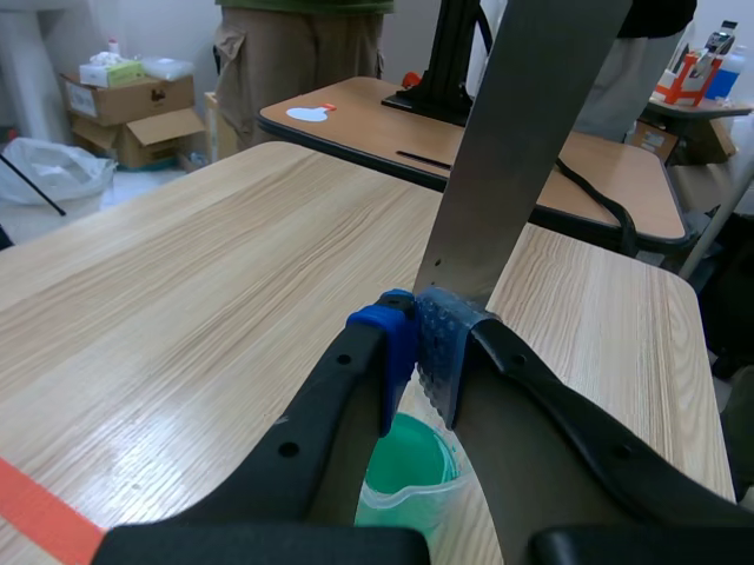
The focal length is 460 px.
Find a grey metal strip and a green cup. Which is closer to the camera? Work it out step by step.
Grey metal strip: pixel (554, 44), depth ≈ 14.9 cm
Green cup: pixel (415, 471), depth ≈ 26.6 cm
Depths: 14.9 < 26.6
Closer: grey metal strip
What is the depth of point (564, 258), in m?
0.536
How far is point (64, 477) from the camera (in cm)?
25.6
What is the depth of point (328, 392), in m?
0.082
